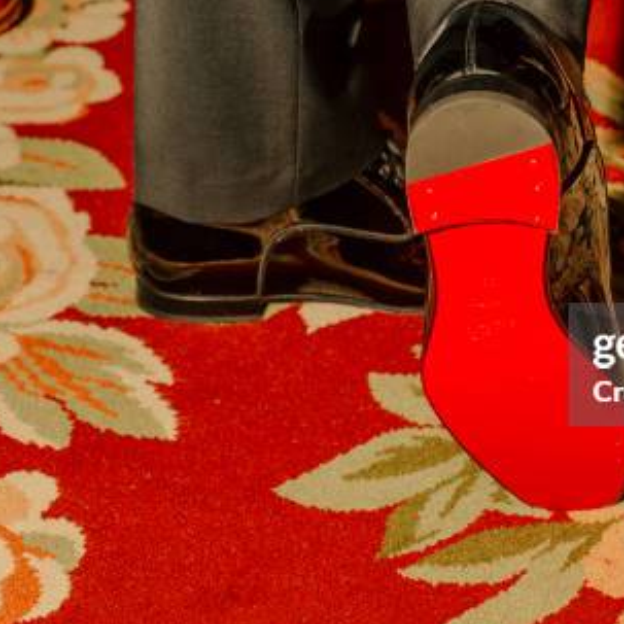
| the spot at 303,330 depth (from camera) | 144.4 centimeters |
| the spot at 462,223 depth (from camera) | 115.3 centimeters |
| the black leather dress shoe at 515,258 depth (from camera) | 116.0 centimeters |
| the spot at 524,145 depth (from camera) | 113.6 centimeters |
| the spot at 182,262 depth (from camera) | 143.0 centimeters |
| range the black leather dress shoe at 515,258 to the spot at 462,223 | 3.5 centimeters |
